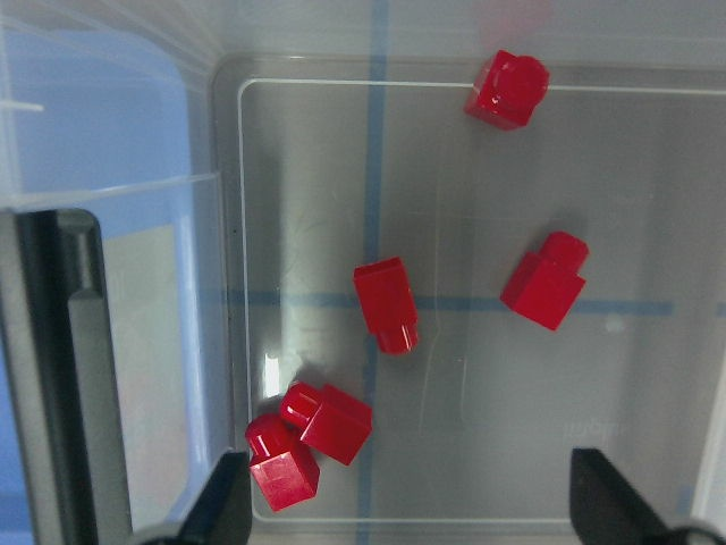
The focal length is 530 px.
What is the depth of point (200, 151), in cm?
30.7
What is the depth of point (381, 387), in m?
0.360
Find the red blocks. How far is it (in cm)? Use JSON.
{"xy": [386, 300], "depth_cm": 31.4}
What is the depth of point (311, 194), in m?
0.332
